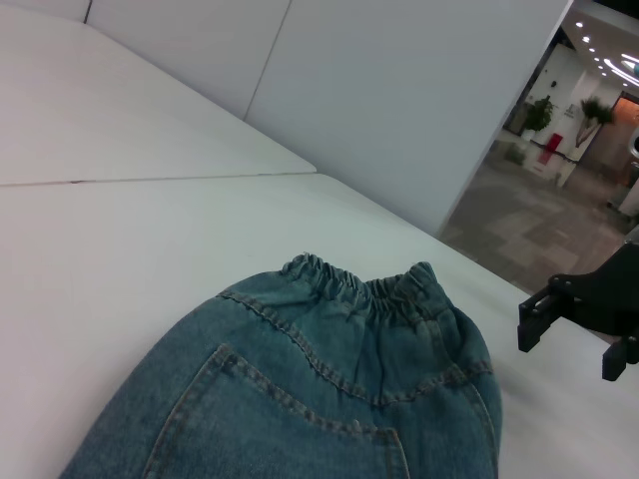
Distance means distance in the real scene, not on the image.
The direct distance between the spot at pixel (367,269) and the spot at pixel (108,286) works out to 31 cm.
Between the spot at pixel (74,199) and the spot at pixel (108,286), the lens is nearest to the spot at pixel (108,286).
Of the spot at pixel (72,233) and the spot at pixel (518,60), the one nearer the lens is the spot at pixel (72,233).
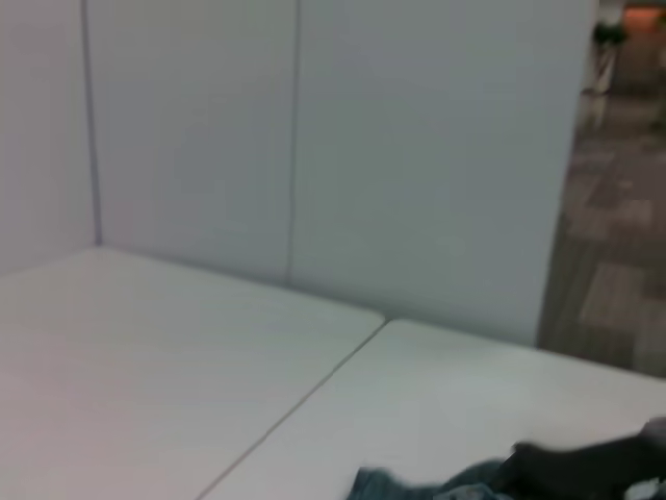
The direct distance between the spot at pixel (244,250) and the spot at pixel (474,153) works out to 40 cm.
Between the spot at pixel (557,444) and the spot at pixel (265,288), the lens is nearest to the spot at pixel (557,444).
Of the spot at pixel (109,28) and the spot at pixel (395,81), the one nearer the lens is the spot at pixel (395,81).
